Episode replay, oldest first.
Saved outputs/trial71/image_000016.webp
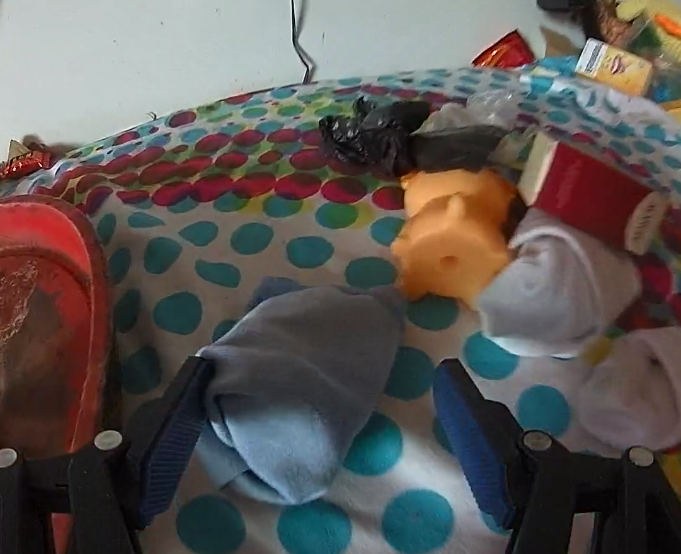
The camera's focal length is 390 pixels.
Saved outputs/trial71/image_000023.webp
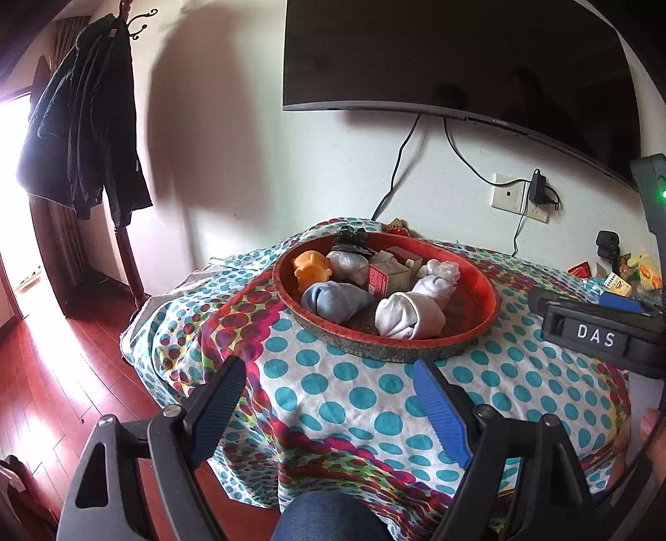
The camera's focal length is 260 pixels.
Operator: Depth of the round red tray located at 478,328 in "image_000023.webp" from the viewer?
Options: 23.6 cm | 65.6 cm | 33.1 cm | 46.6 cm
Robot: 23.6 cm
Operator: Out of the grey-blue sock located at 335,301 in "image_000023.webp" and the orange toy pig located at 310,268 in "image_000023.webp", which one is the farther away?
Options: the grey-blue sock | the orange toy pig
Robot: the orange toy pig
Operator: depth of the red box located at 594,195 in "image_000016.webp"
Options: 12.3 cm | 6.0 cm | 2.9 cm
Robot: 12.3 cm
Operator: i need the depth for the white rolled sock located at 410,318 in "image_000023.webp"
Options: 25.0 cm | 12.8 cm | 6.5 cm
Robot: 25.0 cm
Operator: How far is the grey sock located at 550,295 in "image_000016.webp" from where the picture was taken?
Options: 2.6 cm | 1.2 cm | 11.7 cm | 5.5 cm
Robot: 11.7 cm
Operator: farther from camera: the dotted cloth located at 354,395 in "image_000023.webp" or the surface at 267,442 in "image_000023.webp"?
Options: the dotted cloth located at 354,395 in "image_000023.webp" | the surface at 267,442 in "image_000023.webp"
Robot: the surface at 267,442 in "image_000023.webp"
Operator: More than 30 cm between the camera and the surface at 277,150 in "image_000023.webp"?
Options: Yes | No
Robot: Yes
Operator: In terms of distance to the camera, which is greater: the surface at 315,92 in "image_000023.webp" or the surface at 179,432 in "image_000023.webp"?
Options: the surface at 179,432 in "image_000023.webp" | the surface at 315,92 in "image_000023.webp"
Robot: the surface at 315,92 in "image_000023.webp"
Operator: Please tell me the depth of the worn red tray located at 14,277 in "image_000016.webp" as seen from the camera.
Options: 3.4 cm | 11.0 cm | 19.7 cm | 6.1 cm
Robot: 19.7 cm
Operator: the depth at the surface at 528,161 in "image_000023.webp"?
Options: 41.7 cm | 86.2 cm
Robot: 41.7 cm
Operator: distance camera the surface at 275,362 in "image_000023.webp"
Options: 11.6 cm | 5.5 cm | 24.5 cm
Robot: 24.5 cm
